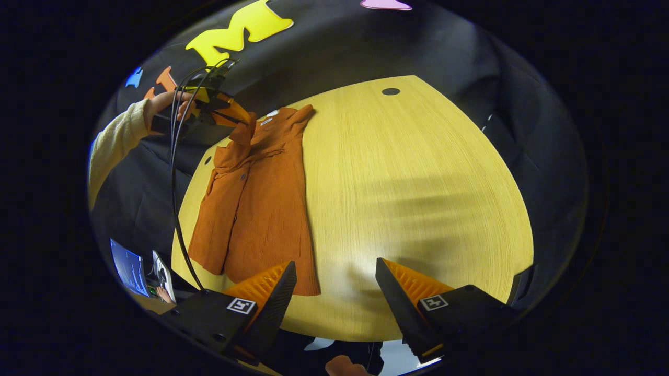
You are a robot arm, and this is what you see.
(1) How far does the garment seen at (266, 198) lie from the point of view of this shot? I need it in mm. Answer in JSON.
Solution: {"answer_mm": 339}
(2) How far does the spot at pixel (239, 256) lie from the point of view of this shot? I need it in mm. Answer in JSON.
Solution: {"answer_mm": 281}
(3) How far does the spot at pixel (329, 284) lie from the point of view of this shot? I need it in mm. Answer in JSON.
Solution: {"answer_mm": 215}
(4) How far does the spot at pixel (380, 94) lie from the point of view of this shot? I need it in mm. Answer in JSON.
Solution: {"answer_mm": 415}
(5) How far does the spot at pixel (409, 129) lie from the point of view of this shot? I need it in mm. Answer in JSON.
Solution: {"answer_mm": 308}
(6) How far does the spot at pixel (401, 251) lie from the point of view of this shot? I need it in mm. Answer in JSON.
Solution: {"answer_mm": 205}
